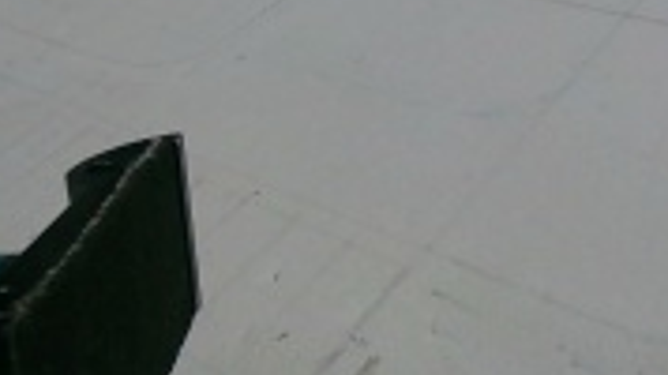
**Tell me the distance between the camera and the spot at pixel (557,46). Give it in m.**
0.266 m

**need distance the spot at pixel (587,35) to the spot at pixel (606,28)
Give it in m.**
0.008 m

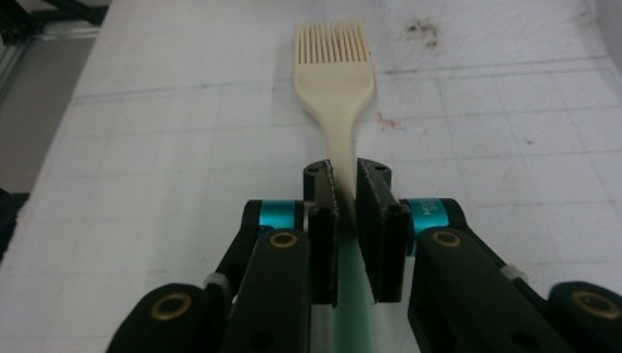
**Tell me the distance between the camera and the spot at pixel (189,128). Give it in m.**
0.137 m

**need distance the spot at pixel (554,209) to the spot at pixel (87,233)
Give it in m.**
0.166 m

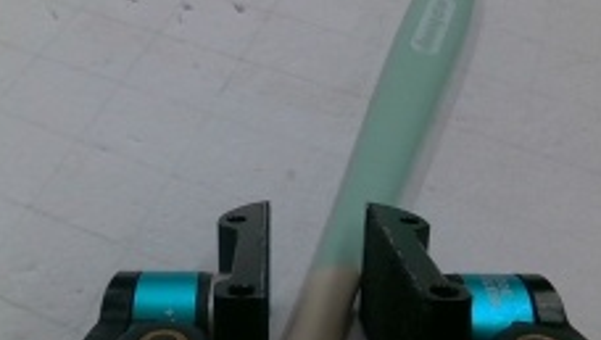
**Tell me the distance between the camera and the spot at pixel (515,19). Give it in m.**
0.169 m

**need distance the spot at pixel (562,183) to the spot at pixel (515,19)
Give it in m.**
0.056 m

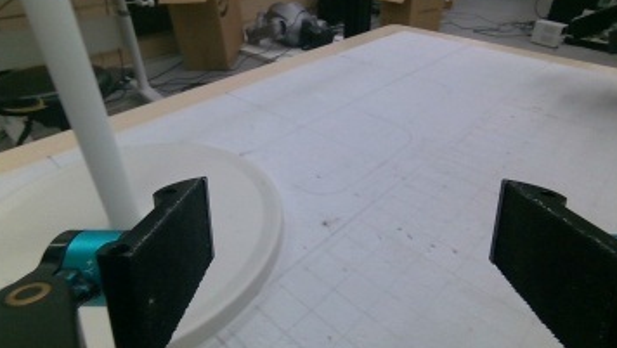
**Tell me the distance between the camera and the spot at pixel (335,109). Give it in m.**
0.422 m

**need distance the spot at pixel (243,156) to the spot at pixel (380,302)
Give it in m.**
0.188 m

